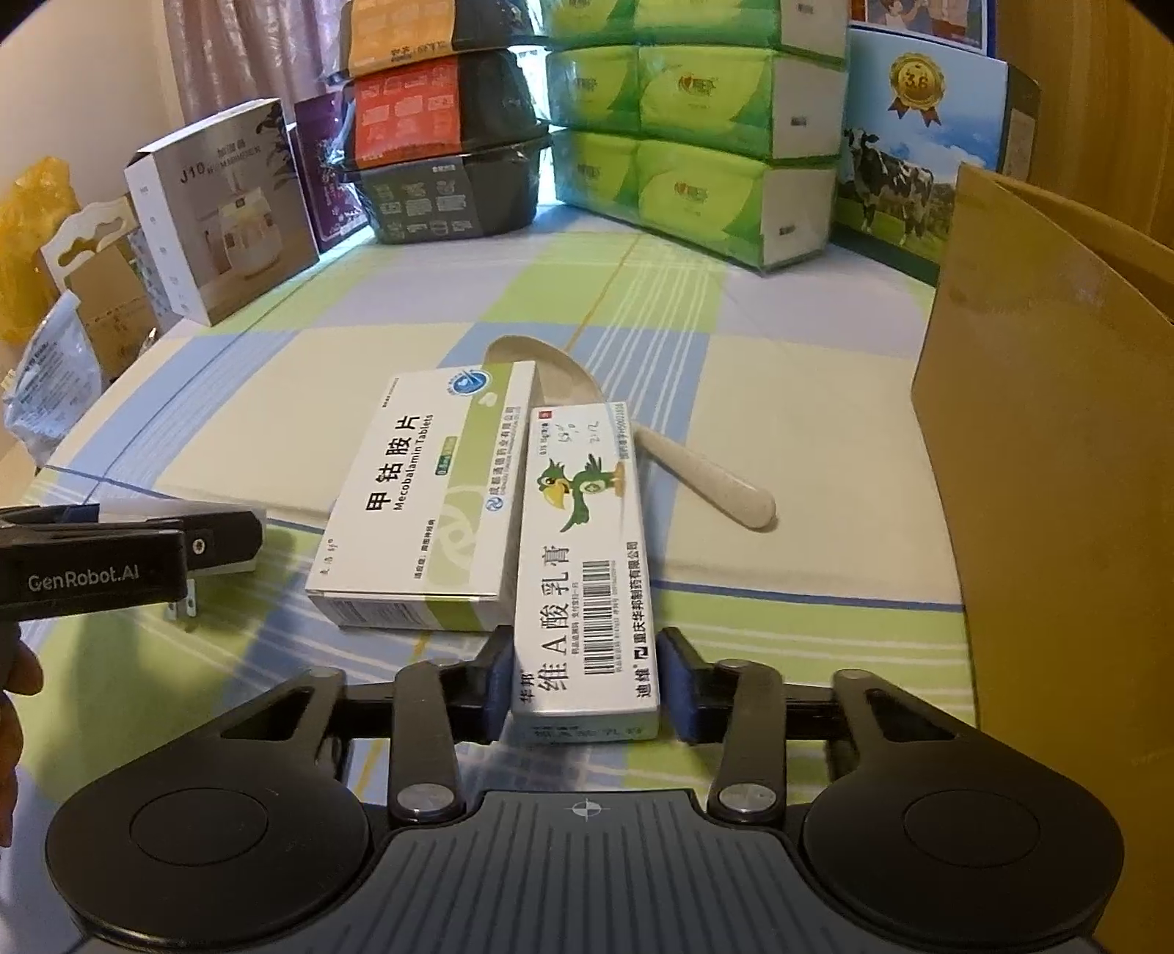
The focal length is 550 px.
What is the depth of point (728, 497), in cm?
20.5
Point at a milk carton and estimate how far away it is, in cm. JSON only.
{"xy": [918, 147], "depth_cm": 28.5}
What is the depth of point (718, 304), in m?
0.324
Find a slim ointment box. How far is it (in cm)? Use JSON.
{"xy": [584, 558], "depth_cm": 16.5}
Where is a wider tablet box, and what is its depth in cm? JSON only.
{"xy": [430, 500], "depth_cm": 18.9}
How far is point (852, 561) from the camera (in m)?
0.187
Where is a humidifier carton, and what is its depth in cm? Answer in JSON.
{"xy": [221, 213], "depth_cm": 34.6}
